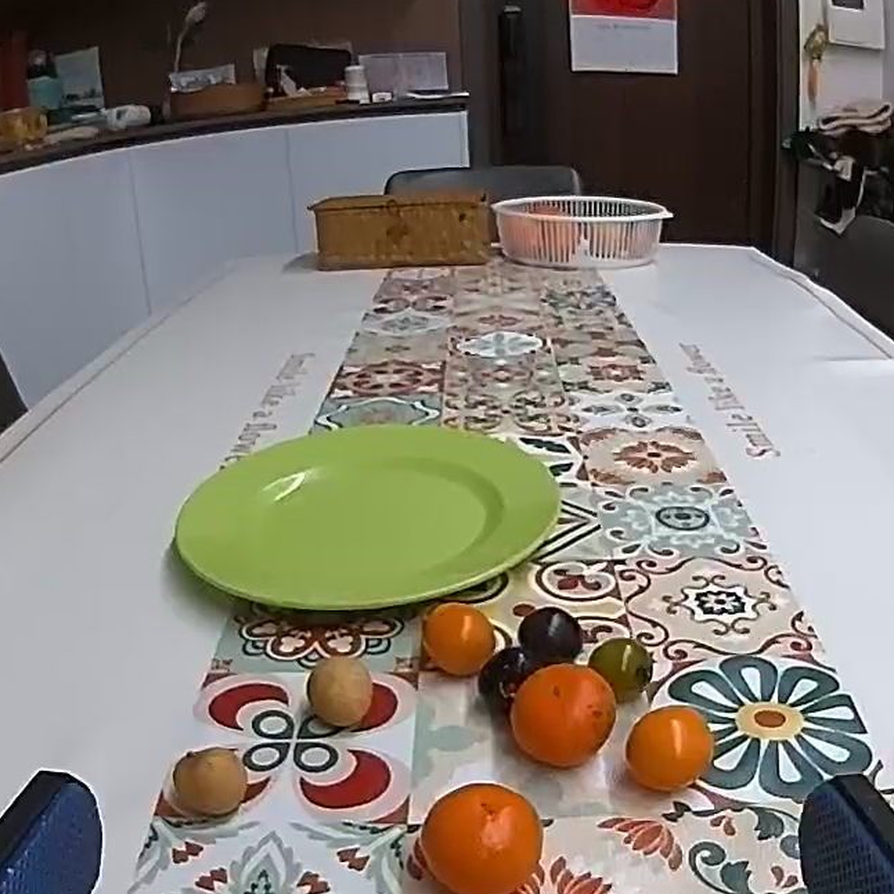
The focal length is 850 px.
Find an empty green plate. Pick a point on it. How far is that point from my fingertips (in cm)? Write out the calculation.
Where the fingertips would meet: at (448, 760), depth ≈ 13.1 cm
Empty green plate: at (367, 515), depth ≈ 51.1 cm
Ahead = object depth - fingertip depth = 51.1 - 13.1 = 38.0 cm
Right of the fingertips ≈ -4.9 cm
Down from the fingertips ≈ -4.8 cm
Total distance = √(ahead² + right² + down²) = √(38.0² + (-4.9)² + (-4.8)²) = 38.6 cm
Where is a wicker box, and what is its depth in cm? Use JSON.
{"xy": [402, 229], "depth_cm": 118.4}
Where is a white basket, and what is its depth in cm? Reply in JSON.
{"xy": [581, 231], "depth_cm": 115.4}
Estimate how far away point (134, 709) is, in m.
0.365
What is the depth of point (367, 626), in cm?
41.7
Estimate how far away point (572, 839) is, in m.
0.293
